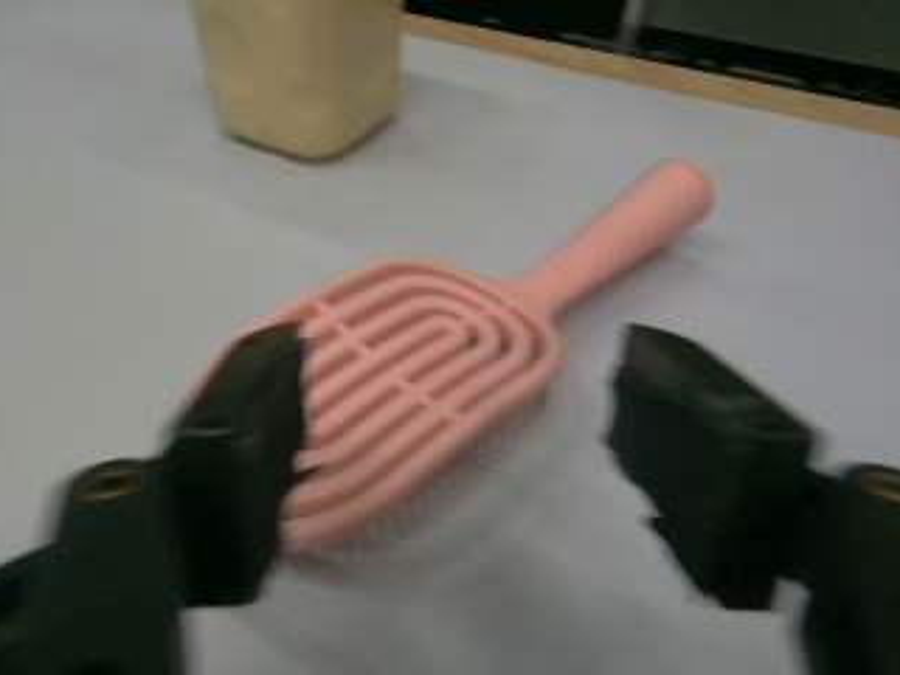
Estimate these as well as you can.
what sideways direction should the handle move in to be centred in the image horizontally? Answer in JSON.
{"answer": "left"}
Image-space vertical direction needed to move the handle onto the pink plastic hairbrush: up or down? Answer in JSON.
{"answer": "down"}
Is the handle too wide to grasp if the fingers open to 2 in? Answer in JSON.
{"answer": false}
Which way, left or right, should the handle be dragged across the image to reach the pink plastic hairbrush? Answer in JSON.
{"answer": "left"}
